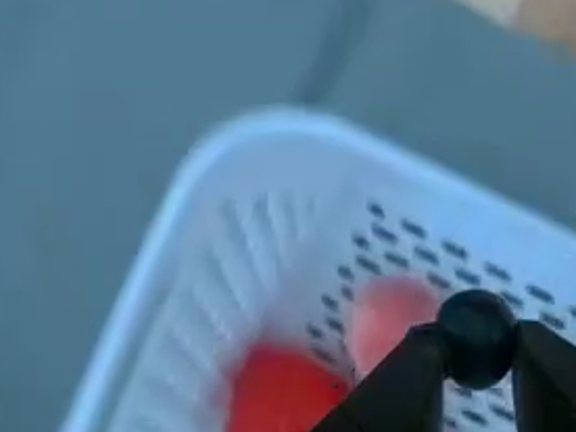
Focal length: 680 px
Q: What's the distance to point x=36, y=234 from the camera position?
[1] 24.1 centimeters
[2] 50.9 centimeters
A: [1] 24.1 centimeters
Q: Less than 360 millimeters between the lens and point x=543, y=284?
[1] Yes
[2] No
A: [1] Yes
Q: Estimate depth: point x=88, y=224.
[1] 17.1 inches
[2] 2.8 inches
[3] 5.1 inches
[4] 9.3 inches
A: [4] 9.3 inches
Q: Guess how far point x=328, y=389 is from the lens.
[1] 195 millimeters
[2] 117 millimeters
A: [1] 195 millimeters
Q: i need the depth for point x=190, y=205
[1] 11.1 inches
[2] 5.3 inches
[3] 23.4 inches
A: [2] 5.3 inches
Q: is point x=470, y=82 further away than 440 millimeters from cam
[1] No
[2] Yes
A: [1] No
